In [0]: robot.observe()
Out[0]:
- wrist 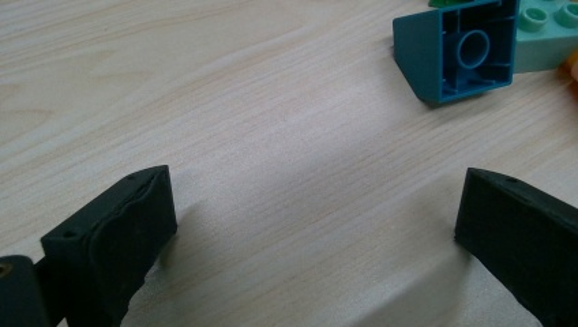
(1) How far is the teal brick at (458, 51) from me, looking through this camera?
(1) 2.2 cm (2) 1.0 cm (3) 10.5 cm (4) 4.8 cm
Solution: 3
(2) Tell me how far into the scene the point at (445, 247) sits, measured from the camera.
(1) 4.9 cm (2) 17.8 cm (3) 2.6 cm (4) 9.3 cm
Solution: 4
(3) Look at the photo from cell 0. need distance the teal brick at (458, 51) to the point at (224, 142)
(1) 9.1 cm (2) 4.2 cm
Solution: 1
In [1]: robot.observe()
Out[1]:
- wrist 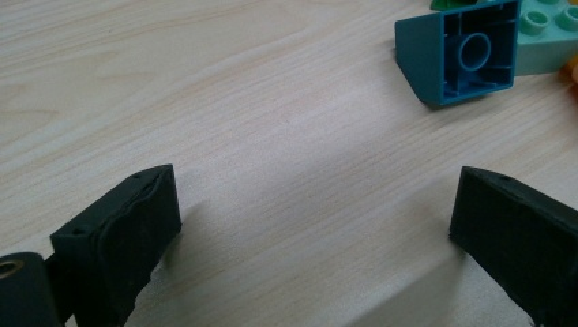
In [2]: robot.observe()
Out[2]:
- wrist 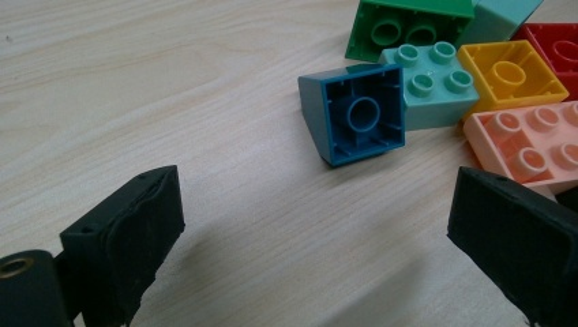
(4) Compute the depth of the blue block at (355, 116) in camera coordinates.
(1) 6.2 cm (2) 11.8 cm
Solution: 2
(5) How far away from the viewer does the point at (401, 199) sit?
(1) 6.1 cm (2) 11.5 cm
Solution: 2
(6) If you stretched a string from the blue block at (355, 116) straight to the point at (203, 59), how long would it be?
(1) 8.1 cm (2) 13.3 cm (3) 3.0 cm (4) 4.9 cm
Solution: 1
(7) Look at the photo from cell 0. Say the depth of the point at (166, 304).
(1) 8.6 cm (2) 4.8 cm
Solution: 1
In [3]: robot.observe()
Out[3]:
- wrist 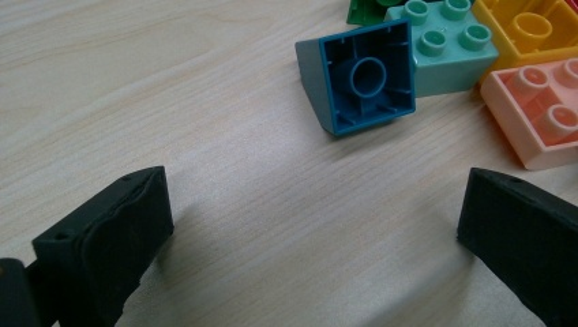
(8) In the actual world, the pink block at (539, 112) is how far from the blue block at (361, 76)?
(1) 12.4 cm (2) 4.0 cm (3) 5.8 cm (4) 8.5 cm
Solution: 3
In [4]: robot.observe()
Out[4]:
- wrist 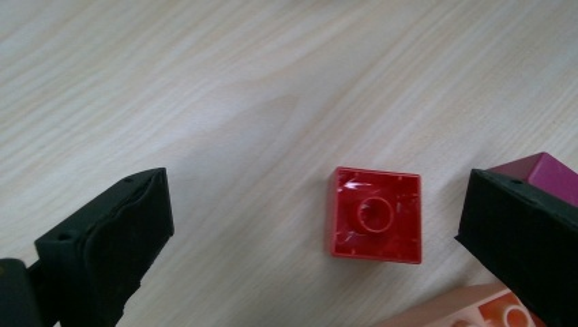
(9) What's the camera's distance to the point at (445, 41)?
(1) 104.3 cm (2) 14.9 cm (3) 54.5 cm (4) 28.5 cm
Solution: 2
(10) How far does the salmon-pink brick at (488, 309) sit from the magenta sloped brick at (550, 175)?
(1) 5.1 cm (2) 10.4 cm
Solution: 1
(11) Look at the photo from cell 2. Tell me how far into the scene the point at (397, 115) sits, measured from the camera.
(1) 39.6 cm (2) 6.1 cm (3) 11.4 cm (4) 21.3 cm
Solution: 3
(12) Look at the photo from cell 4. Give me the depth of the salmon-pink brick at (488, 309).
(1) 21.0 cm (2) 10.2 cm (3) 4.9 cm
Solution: 2
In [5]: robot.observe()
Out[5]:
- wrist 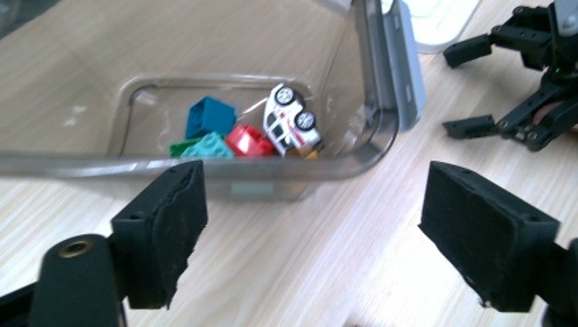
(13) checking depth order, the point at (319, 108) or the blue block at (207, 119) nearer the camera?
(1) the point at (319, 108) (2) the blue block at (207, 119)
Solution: 2
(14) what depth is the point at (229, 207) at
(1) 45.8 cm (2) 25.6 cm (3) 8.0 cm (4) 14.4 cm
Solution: 2
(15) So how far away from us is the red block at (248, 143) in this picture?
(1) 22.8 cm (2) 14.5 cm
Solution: 1
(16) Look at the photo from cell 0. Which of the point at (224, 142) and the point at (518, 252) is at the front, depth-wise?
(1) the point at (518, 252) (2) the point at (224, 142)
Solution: 1
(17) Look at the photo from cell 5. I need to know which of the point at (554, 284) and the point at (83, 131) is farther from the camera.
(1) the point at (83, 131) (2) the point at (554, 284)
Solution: 1
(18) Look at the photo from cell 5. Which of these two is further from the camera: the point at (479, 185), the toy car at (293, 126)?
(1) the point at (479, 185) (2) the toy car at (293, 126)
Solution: 2
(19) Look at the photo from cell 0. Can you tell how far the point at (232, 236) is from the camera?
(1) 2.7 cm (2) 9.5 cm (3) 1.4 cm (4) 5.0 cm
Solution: 2
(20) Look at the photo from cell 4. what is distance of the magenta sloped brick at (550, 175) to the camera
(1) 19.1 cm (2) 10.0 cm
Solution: 2
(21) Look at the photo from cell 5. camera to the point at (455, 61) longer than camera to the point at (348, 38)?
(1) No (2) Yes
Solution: 2
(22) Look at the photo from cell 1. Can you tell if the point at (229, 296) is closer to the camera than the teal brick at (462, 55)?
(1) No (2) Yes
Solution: 2
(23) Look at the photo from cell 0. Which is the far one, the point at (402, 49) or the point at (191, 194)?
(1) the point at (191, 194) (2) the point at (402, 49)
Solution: 2
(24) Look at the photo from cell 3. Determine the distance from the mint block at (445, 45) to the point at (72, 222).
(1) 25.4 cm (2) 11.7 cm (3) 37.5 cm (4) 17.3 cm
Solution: 2
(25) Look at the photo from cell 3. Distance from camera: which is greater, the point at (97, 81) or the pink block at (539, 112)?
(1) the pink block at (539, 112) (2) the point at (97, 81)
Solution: 2
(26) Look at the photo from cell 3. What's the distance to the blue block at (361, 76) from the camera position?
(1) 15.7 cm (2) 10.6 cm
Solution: 2
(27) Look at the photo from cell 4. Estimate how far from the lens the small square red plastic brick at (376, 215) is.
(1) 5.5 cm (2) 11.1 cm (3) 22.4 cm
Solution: 2
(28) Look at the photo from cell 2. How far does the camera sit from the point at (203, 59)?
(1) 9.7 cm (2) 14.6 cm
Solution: 2
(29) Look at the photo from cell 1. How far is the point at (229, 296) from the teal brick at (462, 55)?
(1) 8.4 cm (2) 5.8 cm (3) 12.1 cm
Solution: 3
